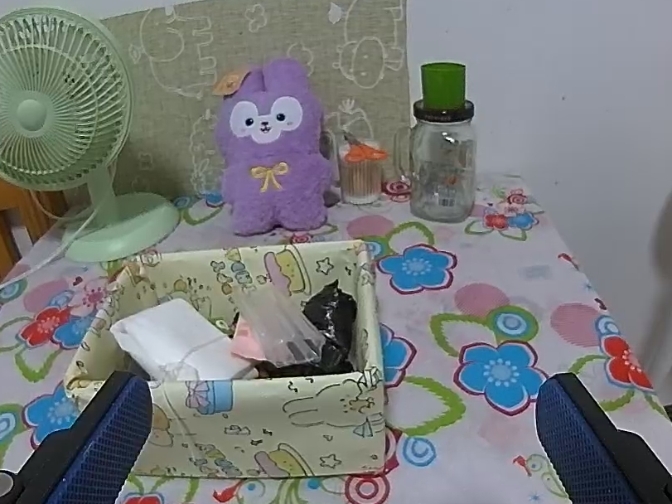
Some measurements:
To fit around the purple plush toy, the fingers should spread 12.1 cm.
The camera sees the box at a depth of 28.2 cm.
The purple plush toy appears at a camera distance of 59.4 cm.
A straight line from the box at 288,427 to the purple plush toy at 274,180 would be 36.2 cm long.
